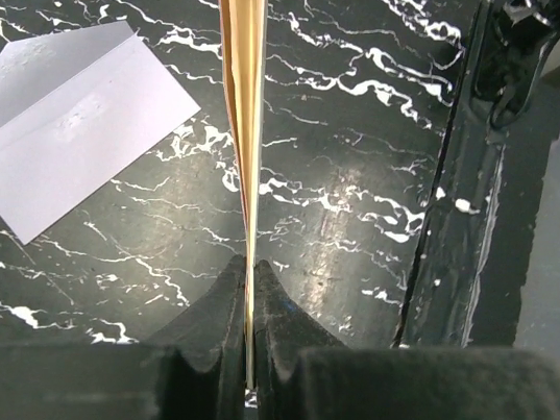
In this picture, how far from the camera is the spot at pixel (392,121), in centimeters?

50.6 cm

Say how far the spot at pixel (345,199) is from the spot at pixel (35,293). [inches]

12.5 in

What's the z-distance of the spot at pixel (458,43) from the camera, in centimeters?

54.2 cm

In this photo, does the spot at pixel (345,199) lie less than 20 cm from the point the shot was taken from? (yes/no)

No

